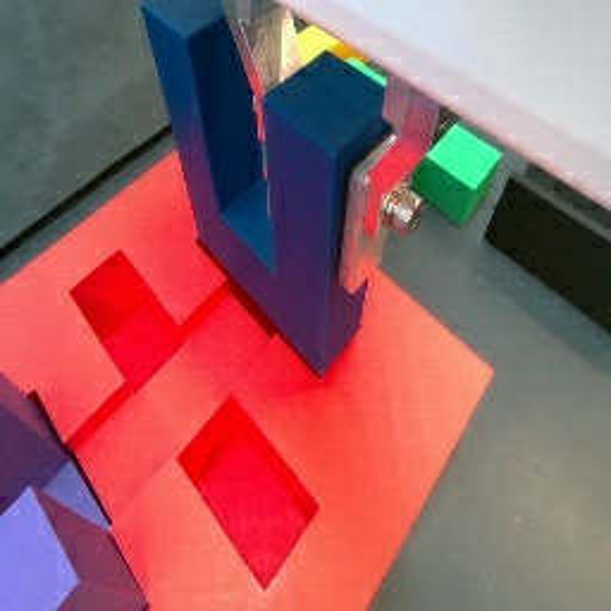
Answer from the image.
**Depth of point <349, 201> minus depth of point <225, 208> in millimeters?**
-68

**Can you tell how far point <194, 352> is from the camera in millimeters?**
206

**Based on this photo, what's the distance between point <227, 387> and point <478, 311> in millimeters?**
184

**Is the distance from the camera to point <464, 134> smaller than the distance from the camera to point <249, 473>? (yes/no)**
no

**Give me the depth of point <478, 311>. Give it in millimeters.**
268

